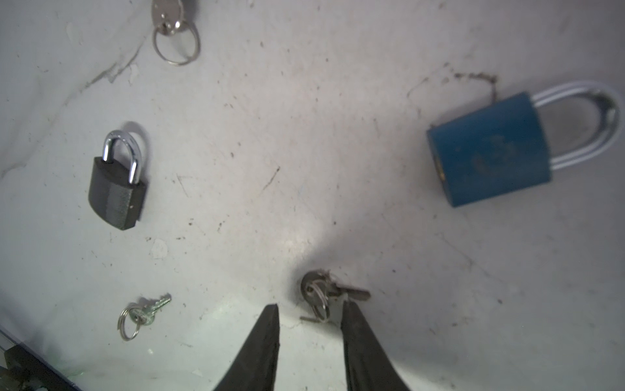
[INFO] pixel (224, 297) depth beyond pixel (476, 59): 5.5 cm
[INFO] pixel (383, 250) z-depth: 8.7 cm
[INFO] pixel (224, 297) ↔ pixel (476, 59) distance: 14.7 cm
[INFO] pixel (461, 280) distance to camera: 7.9 cm
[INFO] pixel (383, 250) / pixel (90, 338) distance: 25.7 cm
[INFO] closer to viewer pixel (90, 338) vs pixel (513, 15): pixel (513, 15)
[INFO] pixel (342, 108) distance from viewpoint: 8.3 cm
